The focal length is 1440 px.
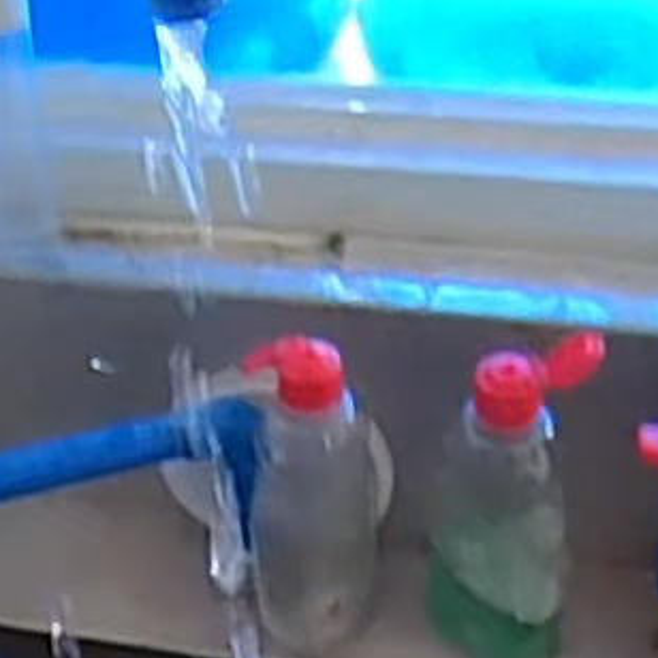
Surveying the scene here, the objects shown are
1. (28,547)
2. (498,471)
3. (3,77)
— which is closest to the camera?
(498,471)

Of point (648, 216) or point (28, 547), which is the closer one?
point (648, 216)

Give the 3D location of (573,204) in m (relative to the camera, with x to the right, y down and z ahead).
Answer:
(0.116, -0.060, 0.697)

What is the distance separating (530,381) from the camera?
59.3 cm

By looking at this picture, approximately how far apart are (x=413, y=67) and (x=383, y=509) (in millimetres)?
289

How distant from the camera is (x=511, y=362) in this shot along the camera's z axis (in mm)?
595

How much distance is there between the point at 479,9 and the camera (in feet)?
3.237

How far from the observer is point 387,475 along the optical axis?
26.99 inches

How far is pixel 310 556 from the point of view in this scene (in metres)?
0.655

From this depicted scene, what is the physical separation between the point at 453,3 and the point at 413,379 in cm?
40.6

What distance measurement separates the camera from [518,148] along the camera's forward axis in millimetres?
709

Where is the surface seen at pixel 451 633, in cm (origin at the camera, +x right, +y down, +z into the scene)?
(5.8, 14.4, 68.4)

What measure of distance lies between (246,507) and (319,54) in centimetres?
37.8

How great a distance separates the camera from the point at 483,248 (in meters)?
0.714

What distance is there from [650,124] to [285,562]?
0.271 metres

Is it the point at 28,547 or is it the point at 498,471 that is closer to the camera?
the point at 498,471

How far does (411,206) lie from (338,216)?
37 mm

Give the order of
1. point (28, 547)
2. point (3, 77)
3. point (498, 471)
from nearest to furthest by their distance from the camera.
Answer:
point (498, 471)
point (3, 77)
point (28, 547)

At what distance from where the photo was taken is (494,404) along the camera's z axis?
59.4 centimetres

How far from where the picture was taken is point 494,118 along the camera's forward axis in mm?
712

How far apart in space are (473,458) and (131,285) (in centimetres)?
17.2

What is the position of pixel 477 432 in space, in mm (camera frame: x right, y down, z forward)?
(62, 44, 608)
